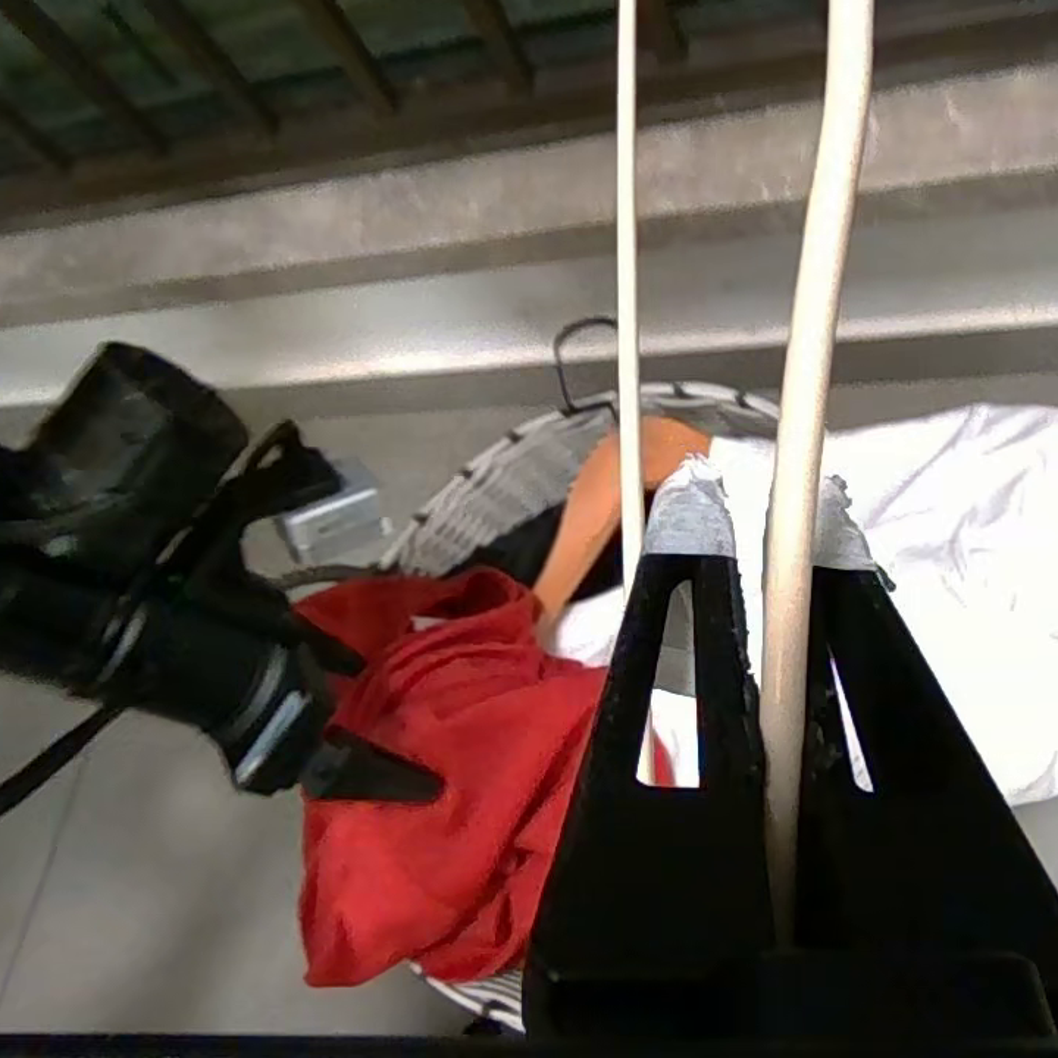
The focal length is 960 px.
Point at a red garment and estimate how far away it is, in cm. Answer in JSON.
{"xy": [422, 872], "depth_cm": 44.5}
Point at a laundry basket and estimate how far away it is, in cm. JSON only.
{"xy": [515, 479], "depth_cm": 64.6}
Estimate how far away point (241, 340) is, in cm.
110.5
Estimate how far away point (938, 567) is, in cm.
37.7
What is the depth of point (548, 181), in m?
0.793
